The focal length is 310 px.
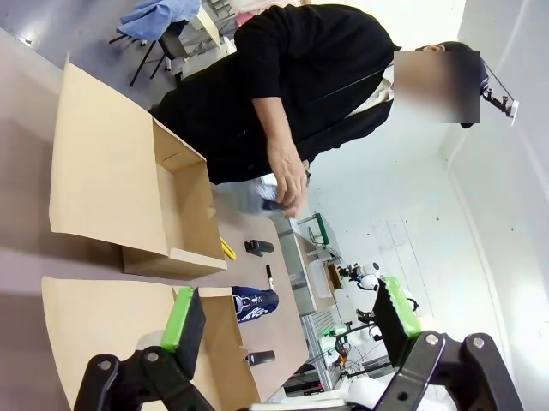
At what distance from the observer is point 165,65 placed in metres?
2.524

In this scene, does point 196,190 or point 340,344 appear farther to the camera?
point 340,344

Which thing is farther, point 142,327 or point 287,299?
point 287,299

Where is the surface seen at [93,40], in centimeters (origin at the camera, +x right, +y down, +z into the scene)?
(-120.3, -113.2, 161.4)

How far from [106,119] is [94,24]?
203.4 centimetres

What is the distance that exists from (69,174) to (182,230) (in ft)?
1.133

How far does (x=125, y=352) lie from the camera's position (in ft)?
0.852

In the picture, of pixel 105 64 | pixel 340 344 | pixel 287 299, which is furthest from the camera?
pixel 340 344

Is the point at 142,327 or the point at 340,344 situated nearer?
the point at 142,327

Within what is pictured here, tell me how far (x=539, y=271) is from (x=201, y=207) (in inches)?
117.90

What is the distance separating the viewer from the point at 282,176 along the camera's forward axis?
0.640 metres

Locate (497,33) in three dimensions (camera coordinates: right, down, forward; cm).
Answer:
(189.4, -149.6, 183.3)

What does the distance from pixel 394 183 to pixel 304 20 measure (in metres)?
3.429

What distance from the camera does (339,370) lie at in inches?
88.29

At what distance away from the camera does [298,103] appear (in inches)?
28.06

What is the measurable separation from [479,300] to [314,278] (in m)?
2.133

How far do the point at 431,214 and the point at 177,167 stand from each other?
3484 millimetres

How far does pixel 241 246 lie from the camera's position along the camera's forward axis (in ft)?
2.951

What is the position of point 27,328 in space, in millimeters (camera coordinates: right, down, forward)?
(-259, 124, 235)

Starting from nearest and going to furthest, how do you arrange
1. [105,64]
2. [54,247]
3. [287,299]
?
1. [54,247]
2. [287,299]
3. [105,64]

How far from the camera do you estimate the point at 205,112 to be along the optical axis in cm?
71.9

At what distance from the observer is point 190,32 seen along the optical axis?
2.706 metres

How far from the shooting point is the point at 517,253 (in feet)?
7.827
